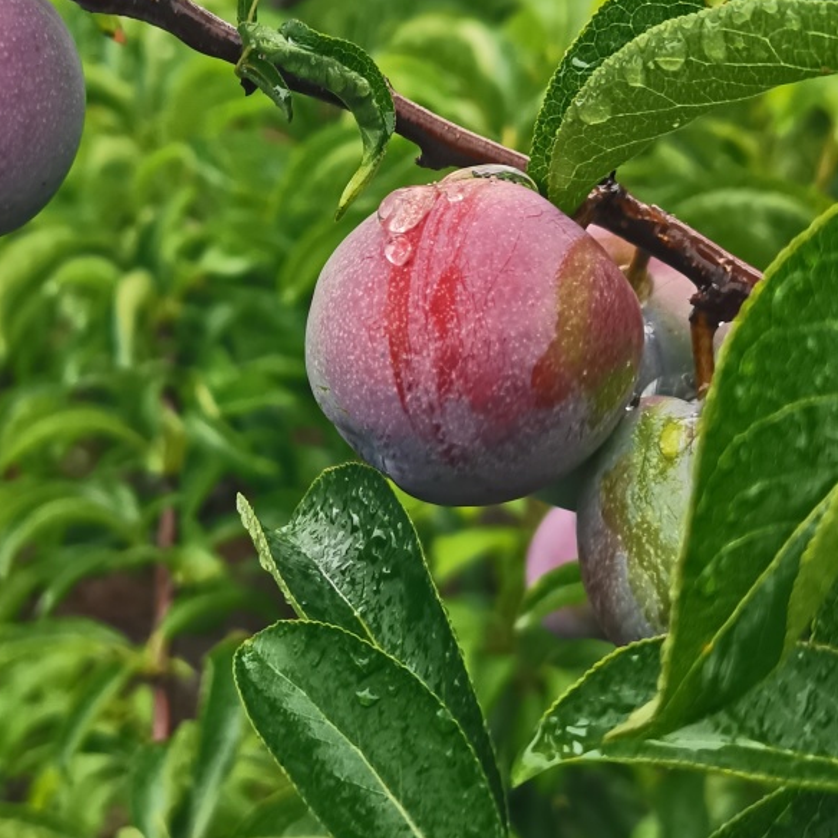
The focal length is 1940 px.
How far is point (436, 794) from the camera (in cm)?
24.2
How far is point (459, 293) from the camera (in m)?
0.251
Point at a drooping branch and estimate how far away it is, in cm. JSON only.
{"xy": [218, 38], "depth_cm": 25.5}
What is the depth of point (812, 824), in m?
0.223
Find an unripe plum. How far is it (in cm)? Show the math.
Position in the image: (472, 340)
Endpoints: (316, 289), (629, 393)
Span in pixels = sqrt((629 - 316)^2 + (393 - 289)^2) = 330 px
Actual span ≈ 4.3 cm
Depth = focal length * actual span / span in pixels = 1940 * 4.3 / 330 = 25.3 cm
